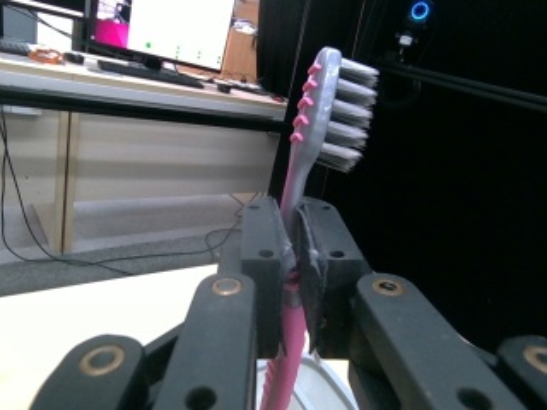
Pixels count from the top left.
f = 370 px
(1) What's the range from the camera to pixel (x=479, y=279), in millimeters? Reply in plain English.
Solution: Pixel (x=479, y=279) lies at roughly 1248 mm from the camera.
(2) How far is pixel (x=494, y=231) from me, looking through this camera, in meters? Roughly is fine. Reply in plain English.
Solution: Pixel (x=494, y=231) sits 1.21 m from the camera.
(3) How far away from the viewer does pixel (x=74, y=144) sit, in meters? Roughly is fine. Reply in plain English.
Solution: Pixel (x=74, y=144) lies at roughly 1.30 m from the camera.
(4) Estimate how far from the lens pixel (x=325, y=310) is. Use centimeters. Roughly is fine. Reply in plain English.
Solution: From the lens, pixel (x=325, y=310) is about 8 cm away.
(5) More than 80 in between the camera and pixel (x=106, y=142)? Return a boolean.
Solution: false
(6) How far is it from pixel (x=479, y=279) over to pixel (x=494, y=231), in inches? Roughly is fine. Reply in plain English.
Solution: The actual distance between pixel (x=479, y=279) and pixel (x=494, y=231) is close to 7 in.
